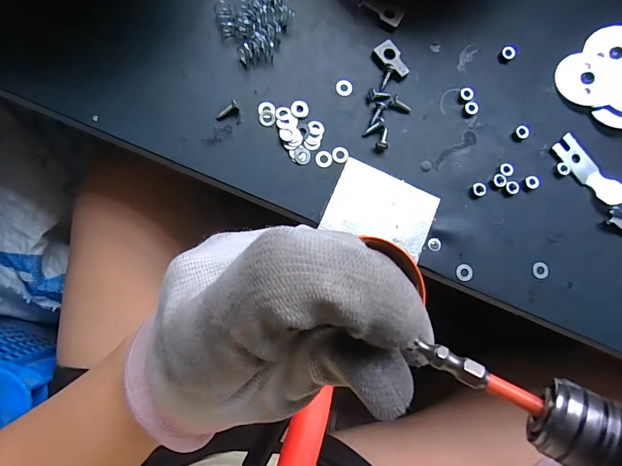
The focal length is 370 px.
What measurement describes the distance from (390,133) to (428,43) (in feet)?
0.27

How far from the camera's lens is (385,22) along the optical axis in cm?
29.0

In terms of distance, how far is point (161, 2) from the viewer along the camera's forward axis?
0.28 metres

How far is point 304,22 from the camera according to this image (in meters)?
0.29

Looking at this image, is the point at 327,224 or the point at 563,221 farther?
the point at 563,221

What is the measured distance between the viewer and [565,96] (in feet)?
0.99

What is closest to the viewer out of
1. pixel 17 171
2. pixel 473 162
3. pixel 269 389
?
pixel 269 389

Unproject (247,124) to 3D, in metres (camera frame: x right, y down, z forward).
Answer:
(-0.046, -0.079, 0.269)

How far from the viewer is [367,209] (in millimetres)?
265

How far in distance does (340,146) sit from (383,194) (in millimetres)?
48

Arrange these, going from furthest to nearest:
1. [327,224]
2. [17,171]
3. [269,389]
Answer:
[17,171] → [327,224] → [269,389]

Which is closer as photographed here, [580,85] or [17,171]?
[580,85]

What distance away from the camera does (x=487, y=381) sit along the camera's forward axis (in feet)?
0.33

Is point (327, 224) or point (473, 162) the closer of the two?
point (327, 224)

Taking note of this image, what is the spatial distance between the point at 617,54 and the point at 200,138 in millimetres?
338

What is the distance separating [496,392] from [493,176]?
0.22 meters

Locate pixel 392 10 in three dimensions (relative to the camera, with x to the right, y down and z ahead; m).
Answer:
(0.062, -0.171, 0.288)

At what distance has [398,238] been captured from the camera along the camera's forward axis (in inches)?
10.43

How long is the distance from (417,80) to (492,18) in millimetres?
84

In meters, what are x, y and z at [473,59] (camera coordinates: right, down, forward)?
(0.129, -0.138, 0.299)

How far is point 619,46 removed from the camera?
1.007 feet

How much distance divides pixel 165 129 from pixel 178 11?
0.304ft

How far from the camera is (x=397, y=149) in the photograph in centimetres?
28.1
